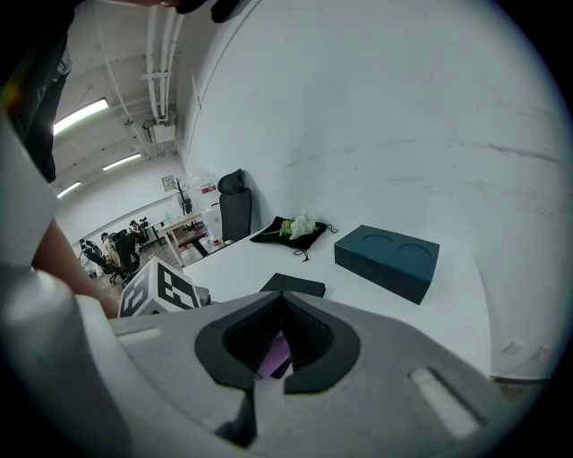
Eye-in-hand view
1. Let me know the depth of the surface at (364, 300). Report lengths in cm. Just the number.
25.1
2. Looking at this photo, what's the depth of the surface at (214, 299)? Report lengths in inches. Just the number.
13.6
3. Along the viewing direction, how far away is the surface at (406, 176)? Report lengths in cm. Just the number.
30.7
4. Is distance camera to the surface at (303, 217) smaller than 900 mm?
Yes
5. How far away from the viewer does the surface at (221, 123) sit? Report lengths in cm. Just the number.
95.2
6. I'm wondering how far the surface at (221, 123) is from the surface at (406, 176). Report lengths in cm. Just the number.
134.3
